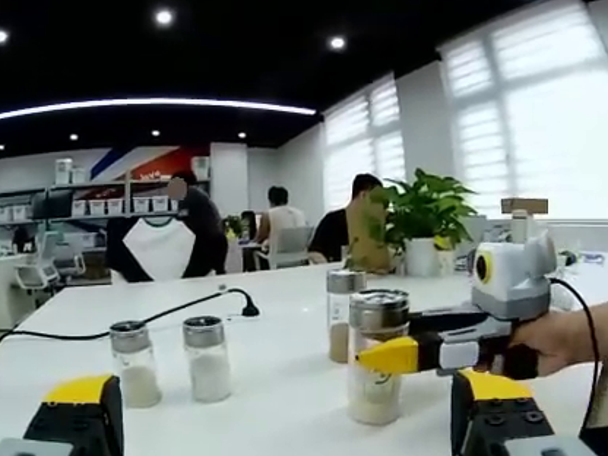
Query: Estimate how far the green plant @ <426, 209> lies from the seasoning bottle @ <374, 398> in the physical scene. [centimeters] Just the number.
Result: 76.9
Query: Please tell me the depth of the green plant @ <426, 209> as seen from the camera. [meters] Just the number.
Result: 0.900
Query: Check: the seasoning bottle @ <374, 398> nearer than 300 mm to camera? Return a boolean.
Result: true
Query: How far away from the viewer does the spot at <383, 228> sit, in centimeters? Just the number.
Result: 100.8
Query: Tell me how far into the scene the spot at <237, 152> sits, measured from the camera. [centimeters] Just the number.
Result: 538.0
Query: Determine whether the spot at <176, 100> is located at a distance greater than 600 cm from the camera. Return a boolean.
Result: false
